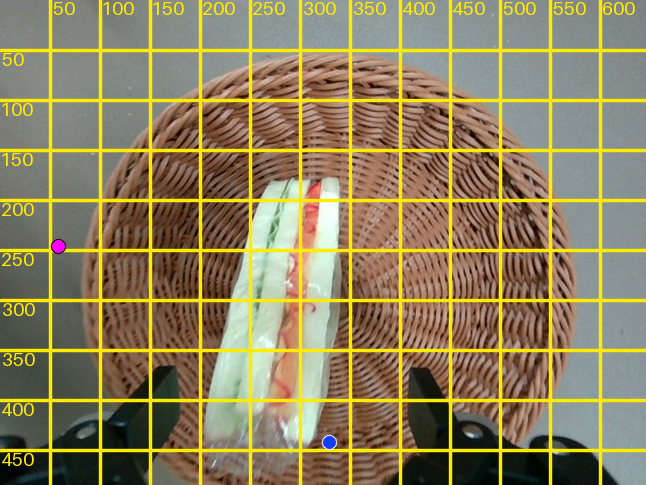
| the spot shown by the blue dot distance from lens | 0.287 metres. |
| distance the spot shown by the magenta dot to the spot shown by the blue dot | 0.246 metres. |
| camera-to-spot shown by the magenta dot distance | 0.285 metres. |
